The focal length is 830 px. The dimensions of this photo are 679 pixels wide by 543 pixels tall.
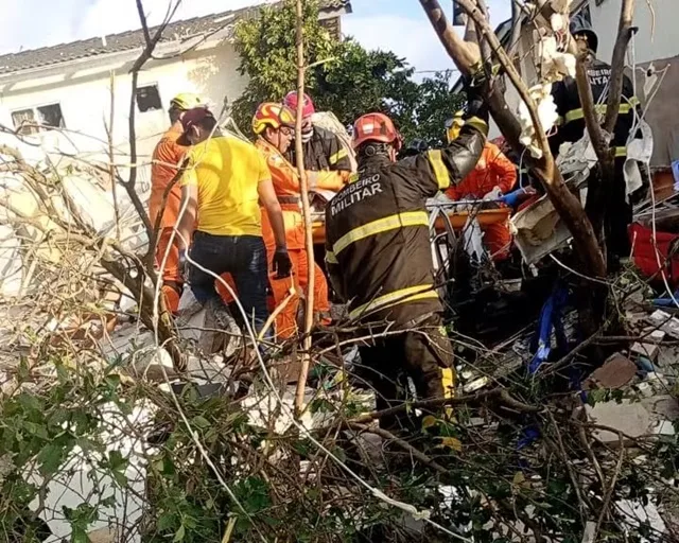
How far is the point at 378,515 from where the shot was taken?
2.23 metres

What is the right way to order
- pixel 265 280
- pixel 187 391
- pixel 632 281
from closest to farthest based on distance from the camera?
pixel 187 391, pixel 632 281, pixel 265 280

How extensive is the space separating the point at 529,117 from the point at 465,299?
2.24 meters

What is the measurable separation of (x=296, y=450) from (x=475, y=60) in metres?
1.36

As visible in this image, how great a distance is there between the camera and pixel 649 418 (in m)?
3.20

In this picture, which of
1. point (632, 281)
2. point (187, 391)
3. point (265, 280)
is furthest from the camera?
point (265, 280)

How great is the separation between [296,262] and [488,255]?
51.5 inches

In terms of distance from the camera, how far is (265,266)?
16.4 feet

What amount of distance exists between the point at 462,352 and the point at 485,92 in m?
1.72

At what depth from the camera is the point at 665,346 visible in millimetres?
2979

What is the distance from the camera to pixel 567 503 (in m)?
2.32

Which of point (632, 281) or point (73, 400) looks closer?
point (73, 400)

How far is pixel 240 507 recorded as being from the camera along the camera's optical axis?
200 centimetres

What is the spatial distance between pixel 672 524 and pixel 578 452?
35 centimetres

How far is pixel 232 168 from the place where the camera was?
16.0 ft

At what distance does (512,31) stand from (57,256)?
1541mm

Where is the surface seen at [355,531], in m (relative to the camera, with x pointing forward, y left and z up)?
(2.27, -0.04, -0.71)

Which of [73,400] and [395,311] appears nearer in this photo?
[73,400]

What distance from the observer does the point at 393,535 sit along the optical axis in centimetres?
242

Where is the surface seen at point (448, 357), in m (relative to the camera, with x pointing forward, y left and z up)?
(3.36, -0.44, -0.35)

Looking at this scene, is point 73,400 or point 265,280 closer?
point 73,400

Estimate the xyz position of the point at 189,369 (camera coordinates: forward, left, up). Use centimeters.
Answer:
(293, 53, -35)

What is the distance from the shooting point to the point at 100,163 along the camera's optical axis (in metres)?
2.30
